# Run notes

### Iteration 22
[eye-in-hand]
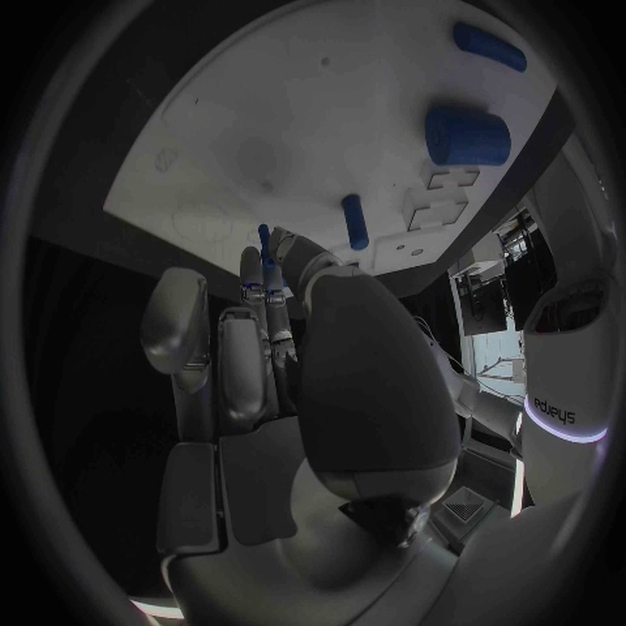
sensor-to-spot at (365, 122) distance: 0.075m

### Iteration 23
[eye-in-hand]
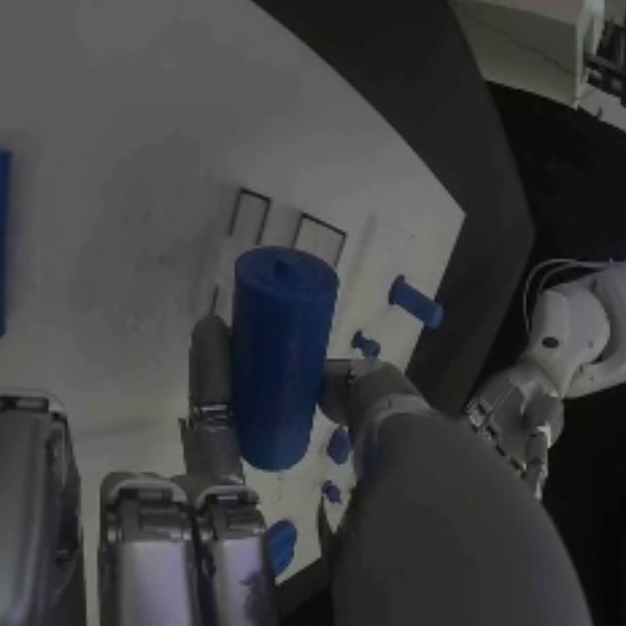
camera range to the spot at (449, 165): 0.310m
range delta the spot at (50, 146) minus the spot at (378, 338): -0.201m
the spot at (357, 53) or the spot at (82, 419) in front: the spot at (82, 419)
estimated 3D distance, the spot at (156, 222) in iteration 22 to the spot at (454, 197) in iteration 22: 0.288m

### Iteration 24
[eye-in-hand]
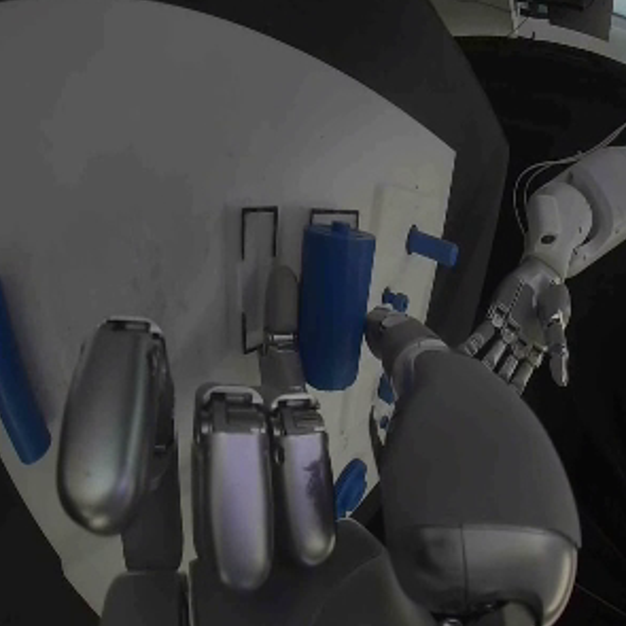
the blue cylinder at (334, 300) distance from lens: 0.128m

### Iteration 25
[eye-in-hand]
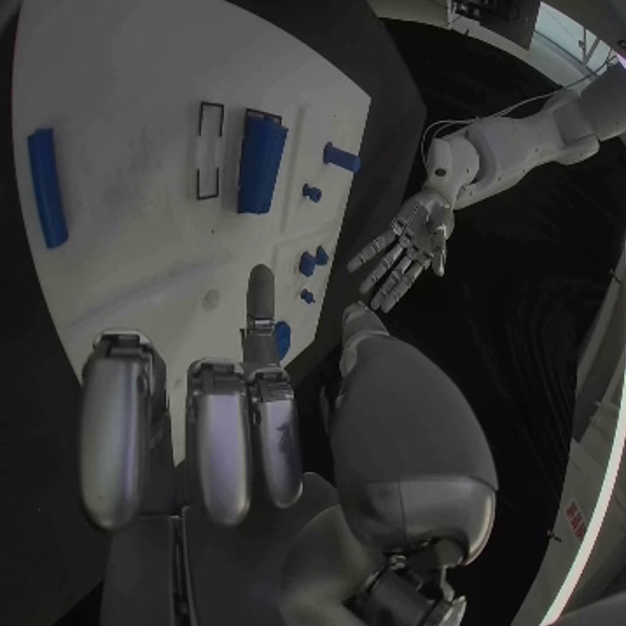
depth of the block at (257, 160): 0.158m
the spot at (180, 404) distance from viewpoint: 0.212m

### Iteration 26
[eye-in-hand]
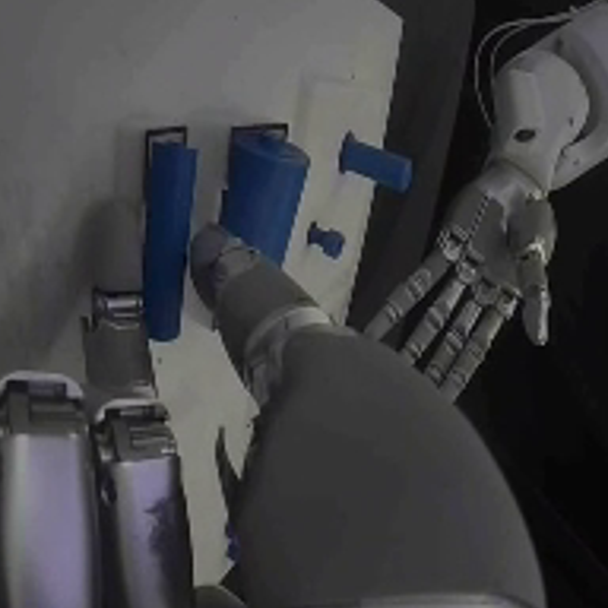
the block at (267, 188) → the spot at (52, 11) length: 0.088m
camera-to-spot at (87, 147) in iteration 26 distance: 0.120m
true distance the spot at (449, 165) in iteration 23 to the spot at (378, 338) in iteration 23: 0.139m
